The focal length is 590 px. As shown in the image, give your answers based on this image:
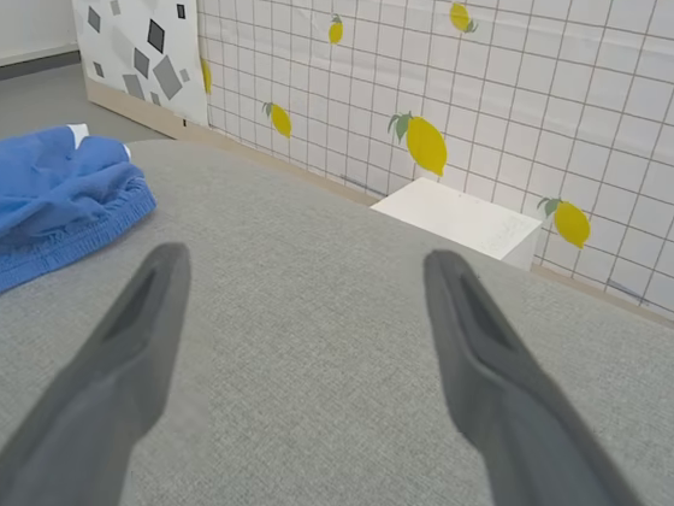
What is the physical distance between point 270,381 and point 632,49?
0.675 m

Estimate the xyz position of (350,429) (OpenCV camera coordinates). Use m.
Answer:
(0.007, 0.084, 0.294)

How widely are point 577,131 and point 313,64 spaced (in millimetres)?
477

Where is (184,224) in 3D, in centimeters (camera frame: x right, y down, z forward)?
(-11.6, -2.2, 45.0)

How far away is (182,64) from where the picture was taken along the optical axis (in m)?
1.310

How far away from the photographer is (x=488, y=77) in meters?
0.882

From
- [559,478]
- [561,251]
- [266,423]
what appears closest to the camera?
[559,478]

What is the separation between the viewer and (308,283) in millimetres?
395

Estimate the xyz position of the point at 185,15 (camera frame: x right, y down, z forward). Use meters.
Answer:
(-0.322, -0.511, 1.225)

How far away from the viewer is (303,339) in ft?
1.137

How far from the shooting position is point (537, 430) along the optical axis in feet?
0.245

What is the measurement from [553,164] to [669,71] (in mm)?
193

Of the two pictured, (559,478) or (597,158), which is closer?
(559,478)

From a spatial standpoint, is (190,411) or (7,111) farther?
(7,111)

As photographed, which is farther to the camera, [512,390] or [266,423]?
[266,423]

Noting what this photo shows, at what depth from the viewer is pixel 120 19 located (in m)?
1.379

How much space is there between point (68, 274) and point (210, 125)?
3.309 feet

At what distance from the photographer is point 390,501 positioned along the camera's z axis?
0.263 meters

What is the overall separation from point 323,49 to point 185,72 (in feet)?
1.367

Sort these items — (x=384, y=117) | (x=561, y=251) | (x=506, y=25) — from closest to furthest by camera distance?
(x=506, y=25) → (x=561, y=251) → (x=384, y=117)

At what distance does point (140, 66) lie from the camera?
141.7cm

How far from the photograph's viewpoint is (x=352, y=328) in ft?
1.175

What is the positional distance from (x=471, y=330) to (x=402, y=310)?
29.0 cm
